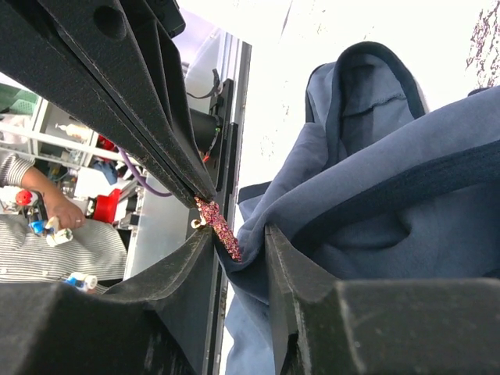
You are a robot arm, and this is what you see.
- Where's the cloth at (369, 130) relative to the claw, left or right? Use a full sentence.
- Compared with the jaws, the cloth at (369, 130) is off to the right.
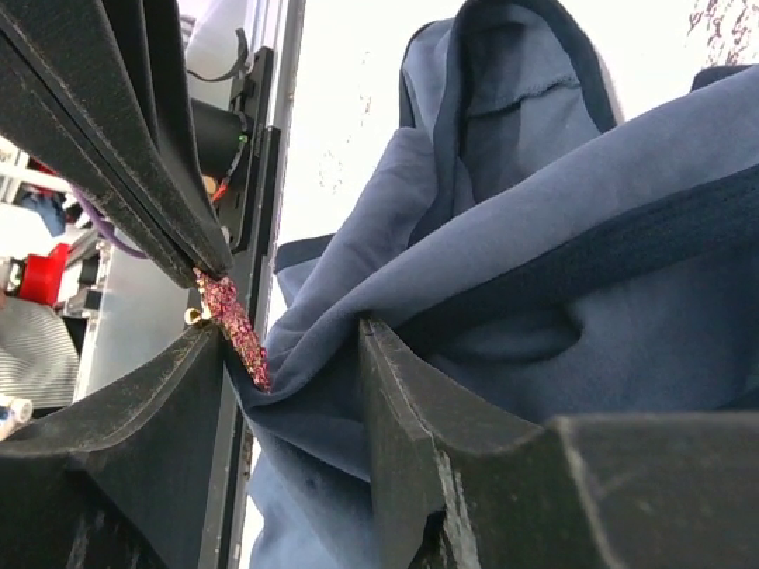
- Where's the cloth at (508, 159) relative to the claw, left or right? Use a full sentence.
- Compared with the jaws, the cloth at (508, 159) is off to the right.
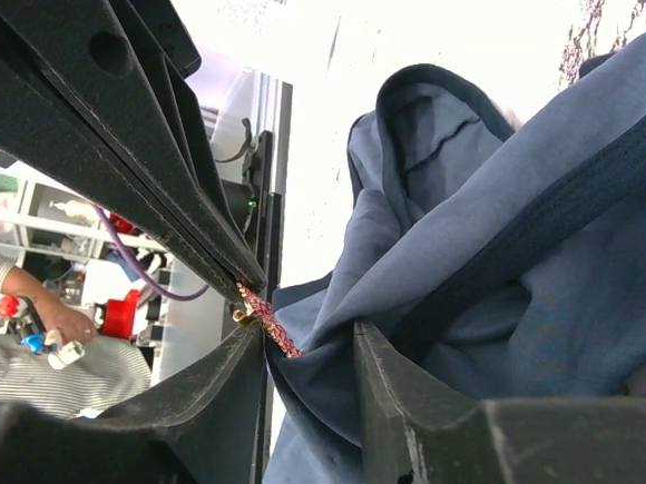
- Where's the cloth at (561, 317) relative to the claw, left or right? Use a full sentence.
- Compared with the jaws, the cloth at (561, 317) is off to the right.
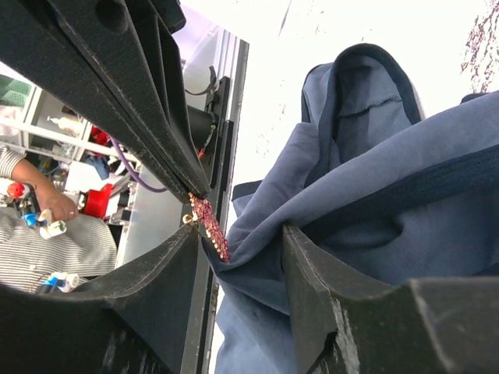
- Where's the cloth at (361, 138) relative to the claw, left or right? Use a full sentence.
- Compared with the jaws, the cloth at (361, 138) is off to the right.
